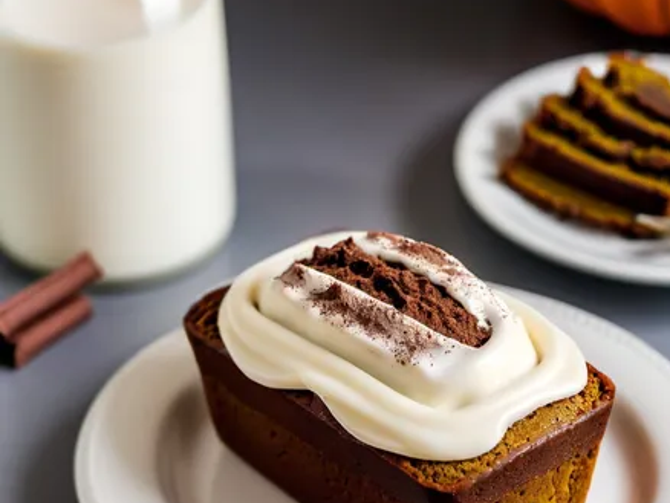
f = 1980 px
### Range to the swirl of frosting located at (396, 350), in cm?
About 58.4 centimeters.

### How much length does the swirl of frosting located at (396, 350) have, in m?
Probably 0.110 meters.

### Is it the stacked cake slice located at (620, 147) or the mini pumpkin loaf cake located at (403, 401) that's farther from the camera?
The more distant is the stacked cake slice.

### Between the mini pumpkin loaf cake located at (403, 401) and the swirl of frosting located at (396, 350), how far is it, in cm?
I get 1.7 centimeters.

